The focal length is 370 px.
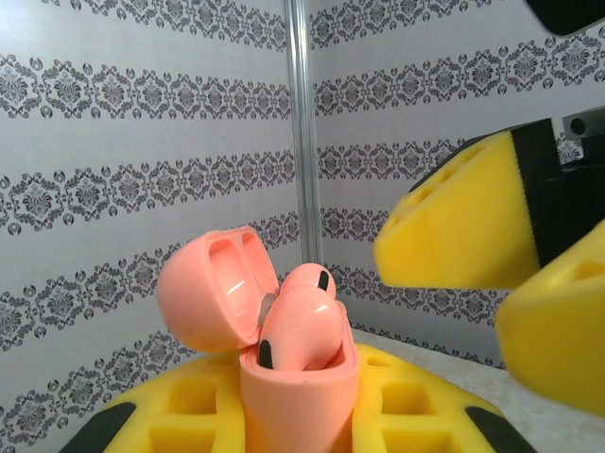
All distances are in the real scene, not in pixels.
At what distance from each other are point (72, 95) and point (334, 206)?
0.525m

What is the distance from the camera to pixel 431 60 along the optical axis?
0.631 metres

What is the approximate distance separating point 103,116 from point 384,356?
1.782 feet

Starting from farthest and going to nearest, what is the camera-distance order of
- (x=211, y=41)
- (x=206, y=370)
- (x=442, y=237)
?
(x=211, y=41), (x=442, y=237), (x=206, y=370)

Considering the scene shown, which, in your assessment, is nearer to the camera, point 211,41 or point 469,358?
point 211,41

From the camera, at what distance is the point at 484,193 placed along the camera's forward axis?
120 millimetres

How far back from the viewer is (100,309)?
0.523 metres

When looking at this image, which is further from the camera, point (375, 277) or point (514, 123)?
point (375, 277)

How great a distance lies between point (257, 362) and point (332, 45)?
30.89 inches

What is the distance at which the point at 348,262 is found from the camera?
2.736 feet

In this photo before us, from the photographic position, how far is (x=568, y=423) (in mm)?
484

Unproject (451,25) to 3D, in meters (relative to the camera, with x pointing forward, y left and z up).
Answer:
(0.600, -0.253, 0.334)

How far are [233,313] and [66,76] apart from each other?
53.2 cm

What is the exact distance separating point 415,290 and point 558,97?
40.3 centimetres

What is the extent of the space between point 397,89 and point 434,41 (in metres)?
0.096

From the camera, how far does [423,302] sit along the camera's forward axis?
2.427 ft

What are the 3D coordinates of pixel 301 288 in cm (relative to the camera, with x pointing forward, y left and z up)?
(7.0, -0.1, -1.1)

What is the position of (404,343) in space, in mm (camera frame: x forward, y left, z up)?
(699, -204, -216)

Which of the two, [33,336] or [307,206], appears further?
[307,206]

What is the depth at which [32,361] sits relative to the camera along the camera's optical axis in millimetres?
462

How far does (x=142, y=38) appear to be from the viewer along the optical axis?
0.539 meters

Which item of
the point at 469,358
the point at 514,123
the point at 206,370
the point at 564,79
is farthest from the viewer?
the point at 469,358

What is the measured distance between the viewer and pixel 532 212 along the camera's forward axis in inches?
4.84
